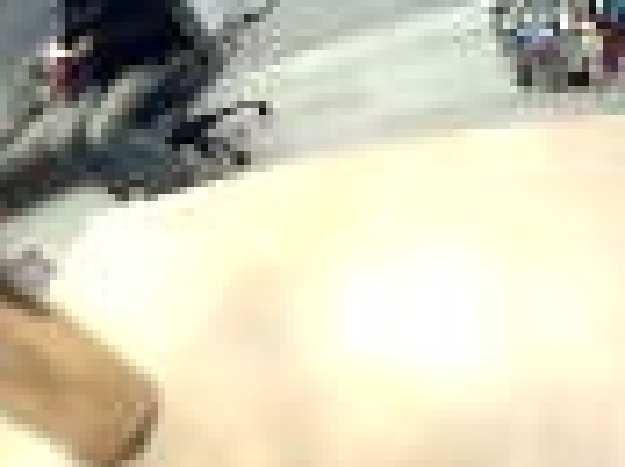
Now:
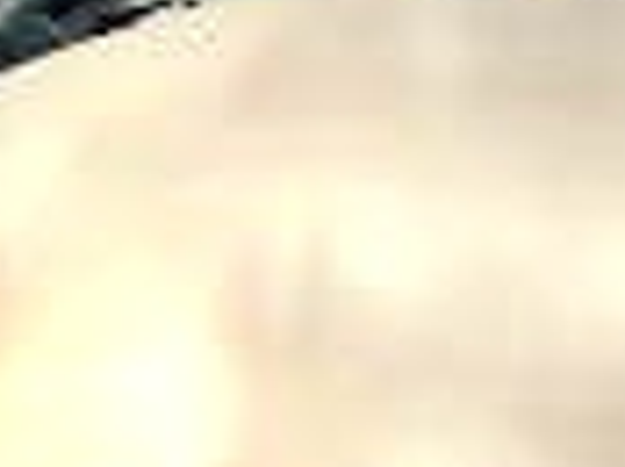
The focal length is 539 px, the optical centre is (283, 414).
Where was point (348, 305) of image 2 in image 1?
[480, 438]
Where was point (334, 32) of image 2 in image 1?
[437, 190]
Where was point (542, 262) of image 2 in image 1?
[622, 399]
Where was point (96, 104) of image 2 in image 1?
[235, 250]
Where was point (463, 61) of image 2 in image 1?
[549, 220]
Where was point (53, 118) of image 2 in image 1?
[195, 259]
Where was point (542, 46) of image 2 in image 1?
[611, 202]
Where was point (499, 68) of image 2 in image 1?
[578, 226]
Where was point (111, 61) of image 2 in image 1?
[239, 206]
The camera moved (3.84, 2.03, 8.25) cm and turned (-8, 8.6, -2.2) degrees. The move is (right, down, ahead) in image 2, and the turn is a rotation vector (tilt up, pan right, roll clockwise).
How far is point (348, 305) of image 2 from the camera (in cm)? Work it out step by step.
In image 1: (480, 438)
Lens distortion: too large to triangulate
Depth ≈ 22.0 cm
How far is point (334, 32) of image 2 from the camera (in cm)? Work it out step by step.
In image 1: (437, 190)
Lens distortion: too large to triangulate
Depth ≈ 31.0 cm
